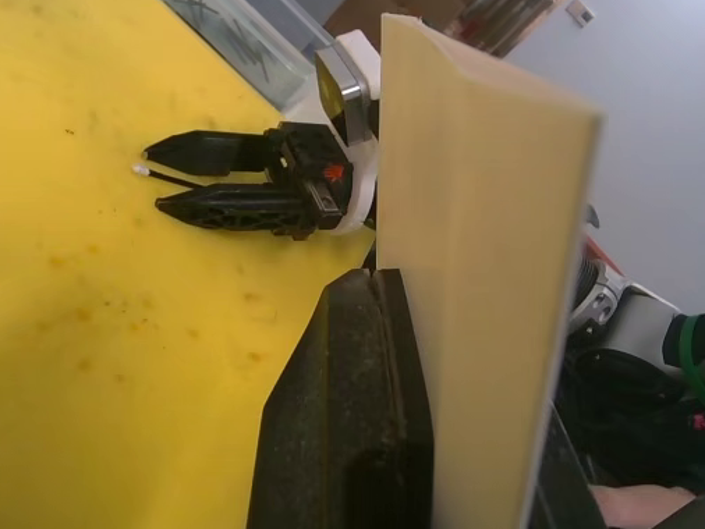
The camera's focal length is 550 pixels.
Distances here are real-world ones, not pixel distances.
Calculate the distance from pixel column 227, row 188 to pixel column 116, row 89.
I get 82 mm.
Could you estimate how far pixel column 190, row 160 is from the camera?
It's roughly 264 mm from the lens.
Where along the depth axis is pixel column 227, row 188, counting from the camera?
250 mm from the camera.
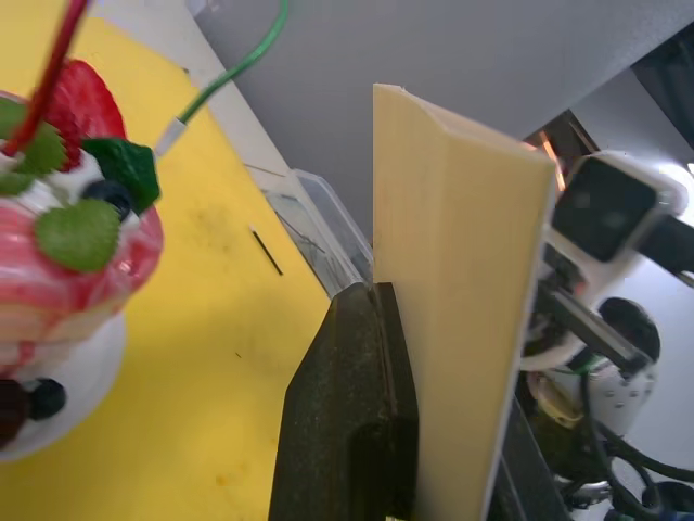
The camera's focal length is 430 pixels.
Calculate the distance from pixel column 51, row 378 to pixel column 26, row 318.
I get 43 mm.
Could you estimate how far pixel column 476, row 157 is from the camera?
It's roughly 47 mm from the lens.
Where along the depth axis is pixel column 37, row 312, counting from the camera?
107 mm from the camera.
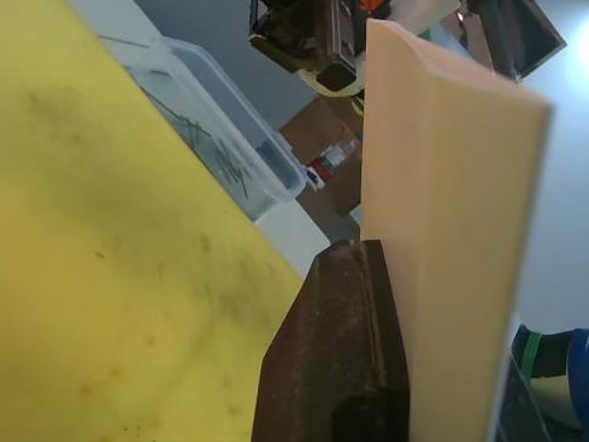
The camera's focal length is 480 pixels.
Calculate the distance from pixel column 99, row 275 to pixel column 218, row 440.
I get 96 mm.
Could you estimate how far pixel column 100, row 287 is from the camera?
It's roughly 229 mm from the lens.
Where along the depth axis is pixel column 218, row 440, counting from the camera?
228 mm from the camera.
